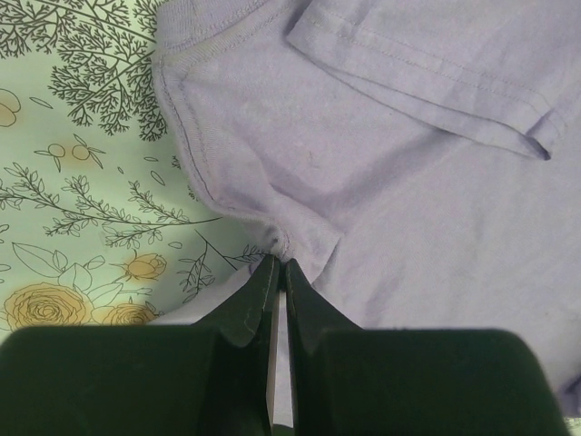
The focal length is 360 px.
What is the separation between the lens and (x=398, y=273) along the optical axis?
0.245 meters

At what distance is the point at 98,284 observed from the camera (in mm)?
187

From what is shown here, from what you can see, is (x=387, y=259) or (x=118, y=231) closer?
(x=118, y=231)

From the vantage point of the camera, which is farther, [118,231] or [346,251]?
[346,251]

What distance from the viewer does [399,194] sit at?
20.9 cm

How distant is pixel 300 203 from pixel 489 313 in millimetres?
223

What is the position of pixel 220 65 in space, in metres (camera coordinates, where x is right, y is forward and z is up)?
(-0.026, 0.145, 0.064)

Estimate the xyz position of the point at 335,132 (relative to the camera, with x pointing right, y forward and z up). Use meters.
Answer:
(0.026, 0.178, 0.045)

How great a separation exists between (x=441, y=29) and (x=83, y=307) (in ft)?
0.745

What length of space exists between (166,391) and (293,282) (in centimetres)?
8.0

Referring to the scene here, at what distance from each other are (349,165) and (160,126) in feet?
0.319

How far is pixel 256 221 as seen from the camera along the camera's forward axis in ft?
0.544

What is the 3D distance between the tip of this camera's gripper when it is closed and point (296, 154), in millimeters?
59

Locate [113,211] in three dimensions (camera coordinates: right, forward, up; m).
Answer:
(-0.081, 0.169, 0.005)

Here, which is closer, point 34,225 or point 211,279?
point 34,225

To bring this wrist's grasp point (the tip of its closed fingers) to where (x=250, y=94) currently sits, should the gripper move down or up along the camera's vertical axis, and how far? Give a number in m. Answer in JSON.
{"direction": "up", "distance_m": 0.074}

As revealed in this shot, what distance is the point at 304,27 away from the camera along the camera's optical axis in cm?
14.4

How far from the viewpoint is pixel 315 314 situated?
0.278ft

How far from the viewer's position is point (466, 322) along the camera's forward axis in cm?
30.1

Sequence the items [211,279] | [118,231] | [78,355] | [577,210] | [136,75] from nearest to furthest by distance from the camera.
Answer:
[78,355] < [136,75] < [118,231] < [211,279] < [577,210]

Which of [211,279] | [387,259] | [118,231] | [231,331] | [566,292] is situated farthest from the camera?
[566,292]

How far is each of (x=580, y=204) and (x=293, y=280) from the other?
0.890ft

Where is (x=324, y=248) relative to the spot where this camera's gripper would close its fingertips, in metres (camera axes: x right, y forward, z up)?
(0.024, 0.050, 0.003)

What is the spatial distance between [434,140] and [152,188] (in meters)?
0.151

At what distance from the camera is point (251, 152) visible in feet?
0.556

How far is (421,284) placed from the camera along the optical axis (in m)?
0.259

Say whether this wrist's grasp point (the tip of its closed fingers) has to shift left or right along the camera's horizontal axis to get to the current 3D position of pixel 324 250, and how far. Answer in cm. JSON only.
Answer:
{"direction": "right", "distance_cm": 2.4}
